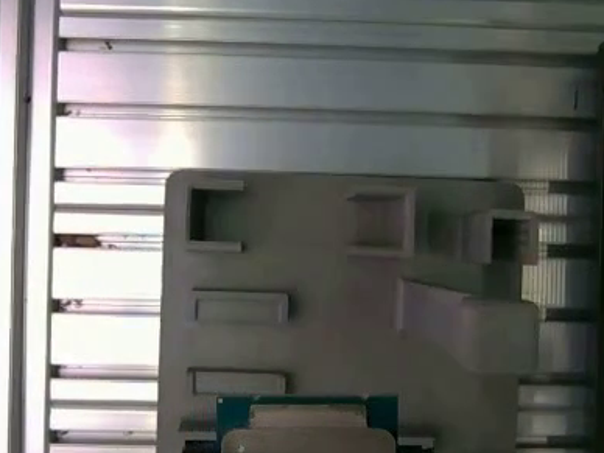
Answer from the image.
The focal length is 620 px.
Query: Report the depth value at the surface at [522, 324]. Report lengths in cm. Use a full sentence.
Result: The surface at [522, 324] has a depth from the camera of 23.6cm.
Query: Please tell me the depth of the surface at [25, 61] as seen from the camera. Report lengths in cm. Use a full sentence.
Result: From where the picture was taken, the surface at [25, 61] is about 36.9cm away.
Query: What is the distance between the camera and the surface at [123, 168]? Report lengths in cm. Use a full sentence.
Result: The surface at [123, 168] lies at roughly 36.9cm from the camera.
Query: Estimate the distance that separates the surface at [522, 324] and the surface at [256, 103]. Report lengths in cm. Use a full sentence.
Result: The actual distance between the surface at [522, 324] and the surface at [256, 103] is close to 21.0cm.
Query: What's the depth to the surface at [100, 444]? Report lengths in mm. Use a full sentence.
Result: Relative to the camera, the surface at [100, 444] sits at a depth of 366mm.
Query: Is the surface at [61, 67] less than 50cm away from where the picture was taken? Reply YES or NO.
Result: YES.
